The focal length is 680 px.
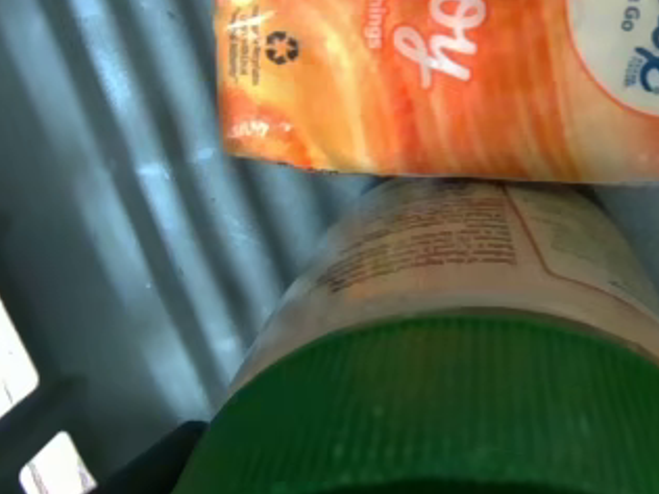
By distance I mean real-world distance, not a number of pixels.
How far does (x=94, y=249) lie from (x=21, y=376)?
2.6 cm

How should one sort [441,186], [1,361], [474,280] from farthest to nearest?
[1,361]
[441,186]
[474,280]

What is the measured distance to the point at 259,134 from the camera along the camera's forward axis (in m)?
0.10

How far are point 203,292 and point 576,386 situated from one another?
9.7 centimetres

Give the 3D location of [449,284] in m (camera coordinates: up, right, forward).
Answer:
(-0.004, 0.014, 0.076)

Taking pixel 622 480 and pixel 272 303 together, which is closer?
pixel 622 480

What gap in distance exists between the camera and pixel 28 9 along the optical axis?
0.424ft

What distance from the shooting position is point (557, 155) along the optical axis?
0.308ft

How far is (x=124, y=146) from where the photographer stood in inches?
5.38

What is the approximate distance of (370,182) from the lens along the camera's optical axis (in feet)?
0.42

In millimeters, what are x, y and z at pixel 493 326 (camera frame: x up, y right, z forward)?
(-8, 17, 68)

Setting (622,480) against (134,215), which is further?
(134,215)

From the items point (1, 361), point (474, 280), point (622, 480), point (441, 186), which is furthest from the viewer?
point (1, 361)

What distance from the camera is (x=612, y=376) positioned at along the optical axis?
0.06 metres

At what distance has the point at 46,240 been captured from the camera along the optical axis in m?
0.14

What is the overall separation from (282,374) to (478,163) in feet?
0.14

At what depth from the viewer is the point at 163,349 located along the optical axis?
15.1 cm

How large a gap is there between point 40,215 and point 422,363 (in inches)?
3.81

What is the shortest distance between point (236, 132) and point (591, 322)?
0.06m

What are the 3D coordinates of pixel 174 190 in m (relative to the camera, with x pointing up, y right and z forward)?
(0.011, -0.029, 0.138)

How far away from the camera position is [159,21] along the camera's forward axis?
0.13 meters

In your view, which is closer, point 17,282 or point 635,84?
point 635,84

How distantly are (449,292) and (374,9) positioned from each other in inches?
1.67
